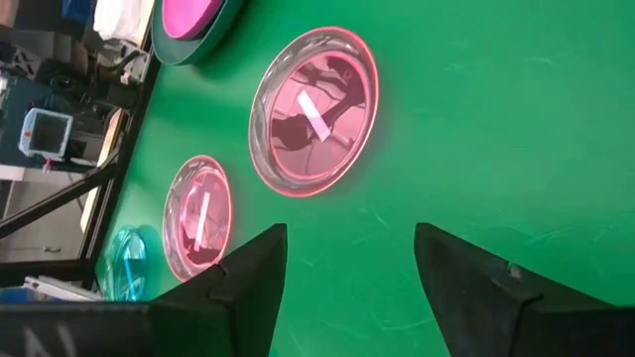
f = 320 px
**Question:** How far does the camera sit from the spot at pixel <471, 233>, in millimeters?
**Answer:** 202 mm

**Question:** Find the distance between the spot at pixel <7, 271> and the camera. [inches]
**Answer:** 21.5 in

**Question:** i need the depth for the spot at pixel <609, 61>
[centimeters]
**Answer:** 16.9 cm

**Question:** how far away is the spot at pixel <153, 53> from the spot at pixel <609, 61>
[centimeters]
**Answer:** 61.1 cm

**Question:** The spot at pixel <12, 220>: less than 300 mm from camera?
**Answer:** No

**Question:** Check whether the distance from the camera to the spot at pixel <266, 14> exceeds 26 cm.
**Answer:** Yes

